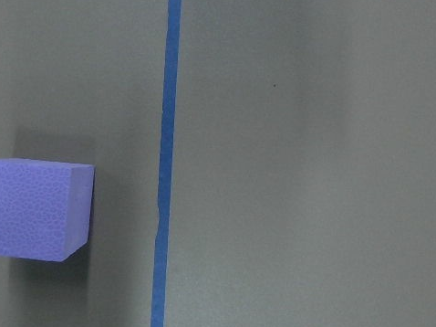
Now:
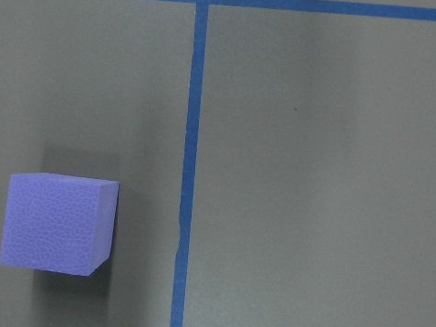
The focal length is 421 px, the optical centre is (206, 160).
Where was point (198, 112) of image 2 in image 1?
[174, 92]
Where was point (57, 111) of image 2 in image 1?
[28, 94]
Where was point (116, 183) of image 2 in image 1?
[91, 166]
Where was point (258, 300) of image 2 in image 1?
[240, 281]
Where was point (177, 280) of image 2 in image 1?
[157, 264]
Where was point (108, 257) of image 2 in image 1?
[85, 242]
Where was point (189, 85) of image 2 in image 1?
[164, 64]
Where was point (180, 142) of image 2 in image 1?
[156, 123]
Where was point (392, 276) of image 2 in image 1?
[375, 253]
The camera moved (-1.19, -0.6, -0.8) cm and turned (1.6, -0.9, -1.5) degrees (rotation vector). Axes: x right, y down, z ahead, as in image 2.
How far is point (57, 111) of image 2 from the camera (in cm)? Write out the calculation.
Match in image 1: (28, 94)
Lens distortion: small
Corrected for the turn = (28, 94) rotated by (-1.6, 0.9, 1.5) degrees = (38, 102)
Disparity in x = 38 - 57 = -19 px
Pixels from centre = 38 - 206 = -168 px
Depth = (focal length * move right - pixels from centre * move ahead) / disparity = (421 * (-1.19) - (-168) * (-0.8)) / (-19) = (-500.99 - 134.4) / (-19) = -635.39 / (-19) = 33.4 cm
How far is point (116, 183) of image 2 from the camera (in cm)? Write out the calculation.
Match in image 1: (91, 166)
Lens distortion: small
Corrected for the turn = (91, 166) rotated by (-1.6, 0.9, 1.5) degrees = (98, 175)
Disparity in x = 98 - 116 = -18 px
Pixels from centre = 98 - 206 = -108 px
Depth = (focal length * move right - pixels from centre * move ahead) / disparity = (421 * (-1.19) - (-108) * (-0.8)) / (-18) = (-500.99 - 86.4) / (-18) = -587.39 / (-18) = 32.6 cm
